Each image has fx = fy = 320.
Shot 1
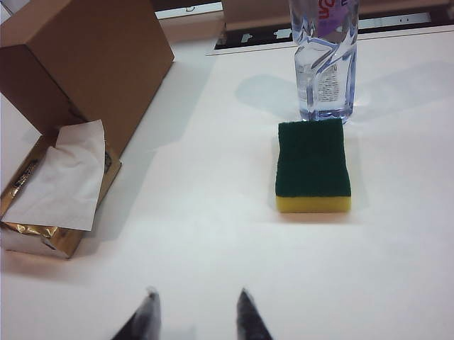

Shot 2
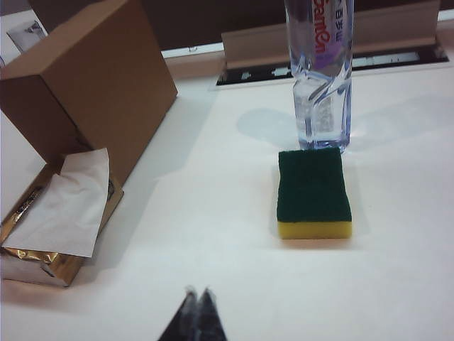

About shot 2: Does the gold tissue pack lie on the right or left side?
left
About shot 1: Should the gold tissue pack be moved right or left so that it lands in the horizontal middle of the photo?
right
